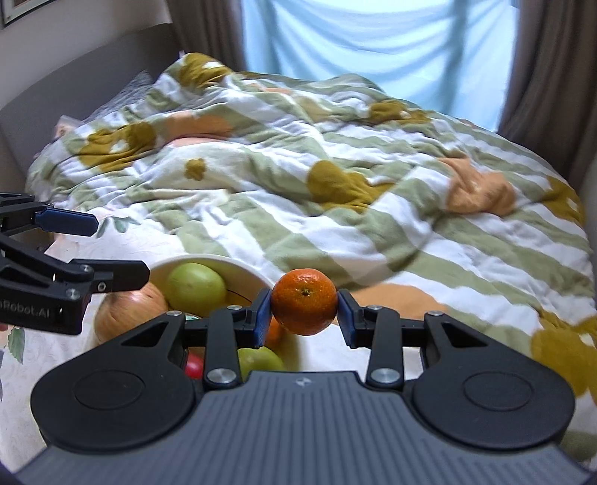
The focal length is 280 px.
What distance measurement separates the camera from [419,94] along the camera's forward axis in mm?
1042

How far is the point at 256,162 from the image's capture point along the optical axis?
0.624 metres

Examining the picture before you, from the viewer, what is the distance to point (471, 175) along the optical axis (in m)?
0.571

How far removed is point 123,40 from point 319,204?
1320 mm

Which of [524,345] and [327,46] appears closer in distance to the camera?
[524,345]

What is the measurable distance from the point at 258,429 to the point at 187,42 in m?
1.660

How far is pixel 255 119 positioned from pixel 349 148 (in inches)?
11.05

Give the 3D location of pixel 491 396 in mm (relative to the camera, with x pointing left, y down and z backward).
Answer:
(-41, 36, -42)

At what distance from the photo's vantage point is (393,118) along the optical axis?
812 millimetres

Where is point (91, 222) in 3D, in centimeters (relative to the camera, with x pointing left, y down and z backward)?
(17.4, -0.7, -18.1)

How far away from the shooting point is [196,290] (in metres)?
0.198

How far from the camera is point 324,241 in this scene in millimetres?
435

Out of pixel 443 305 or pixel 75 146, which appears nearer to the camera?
pixel 443 305

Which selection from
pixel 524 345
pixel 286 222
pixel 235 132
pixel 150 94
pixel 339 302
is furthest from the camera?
pixel 150 94

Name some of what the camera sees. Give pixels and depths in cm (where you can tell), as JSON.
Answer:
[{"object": "cream bowl", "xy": [238, 265], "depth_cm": 22.5}, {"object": "orange mandarin", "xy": [304, 301], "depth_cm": 12.0}, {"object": "large reddish apple", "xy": [127, 312], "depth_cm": 16.0}, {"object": "green apple", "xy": [195, 284], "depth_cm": 20.0}, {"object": "padded headboard", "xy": [74, 78]}]

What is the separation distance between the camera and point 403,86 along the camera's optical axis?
1052mm

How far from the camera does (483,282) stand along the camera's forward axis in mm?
411

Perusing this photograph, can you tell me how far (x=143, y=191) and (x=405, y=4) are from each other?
1175 mm
